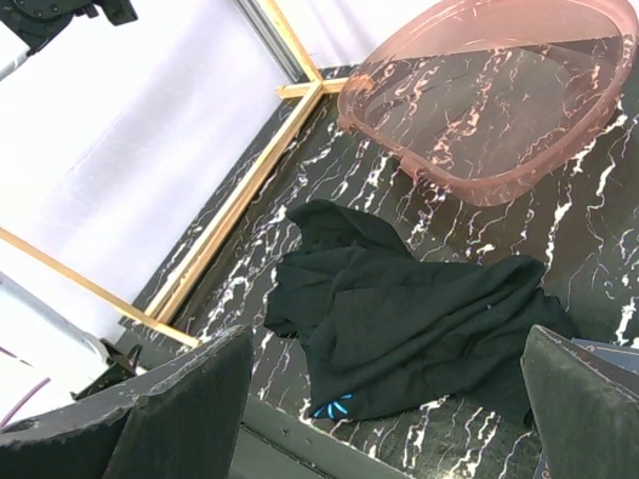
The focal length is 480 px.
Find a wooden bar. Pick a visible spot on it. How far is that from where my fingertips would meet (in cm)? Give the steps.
Where the fingertips would meet: pixel (383, 336), depth ≈ 14.9 cm
Wooden bar: pixel (183, 278), depth ≈ 83.0 cm
Ahead = object depth − fingertip depth = 83.0 − 14.9 = 68.1 cm
Right of the fingertips ≈ -35.9 cm
Down from the fingertips ≈ -1.2 cm
Distance = √(ahead² + right² + down²) = √(68.1² + (-35.9)² + (-1.2)²) = 77.0 cm
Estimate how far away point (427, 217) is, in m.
0.683
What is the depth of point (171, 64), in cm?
90.9
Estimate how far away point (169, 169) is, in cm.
93.4
